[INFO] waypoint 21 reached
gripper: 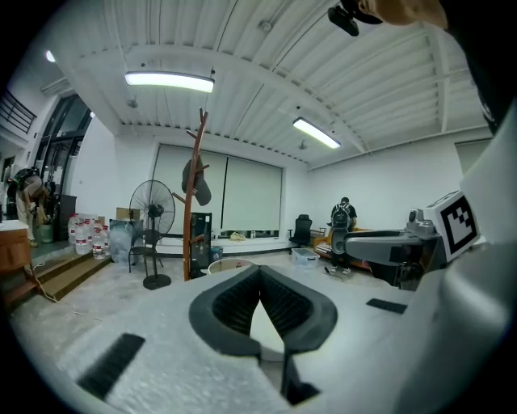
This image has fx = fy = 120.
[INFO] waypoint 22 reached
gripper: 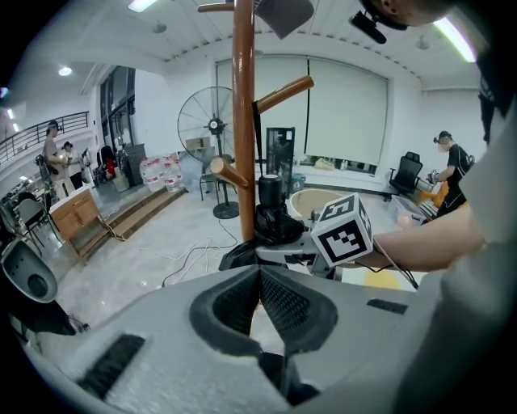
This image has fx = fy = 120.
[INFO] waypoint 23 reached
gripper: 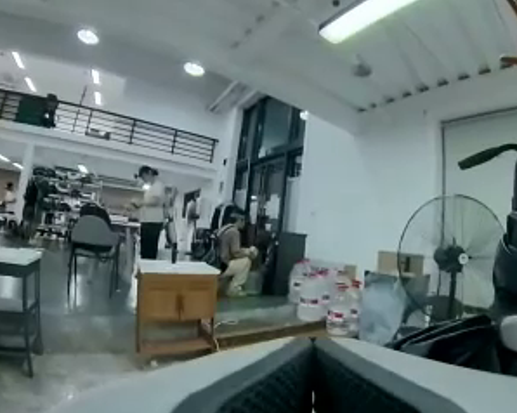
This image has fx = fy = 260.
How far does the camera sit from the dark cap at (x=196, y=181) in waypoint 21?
Approx. 0.62 m
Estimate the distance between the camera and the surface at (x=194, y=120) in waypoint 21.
Approx. 2.08 m
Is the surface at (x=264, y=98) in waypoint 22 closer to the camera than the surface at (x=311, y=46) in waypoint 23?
Yes
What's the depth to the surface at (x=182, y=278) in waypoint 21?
Approx. 1.59 m
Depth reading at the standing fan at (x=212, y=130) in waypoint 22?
Approx. 1.07 m
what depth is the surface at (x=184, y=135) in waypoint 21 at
Approx. 2.36 m
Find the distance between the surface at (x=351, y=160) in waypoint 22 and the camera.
Approx. 2.13 m
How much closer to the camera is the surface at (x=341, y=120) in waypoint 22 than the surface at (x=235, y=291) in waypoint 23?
1.33 m
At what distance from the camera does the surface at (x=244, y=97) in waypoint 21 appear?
Approx. 1.60 m
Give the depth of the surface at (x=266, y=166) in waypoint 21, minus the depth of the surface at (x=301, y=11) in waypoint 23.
1.86 m
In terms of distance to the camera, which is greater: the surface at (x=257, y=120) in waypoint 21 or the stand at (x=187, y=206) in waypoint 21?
The surface at (x=257, y=120) in waypoint 21
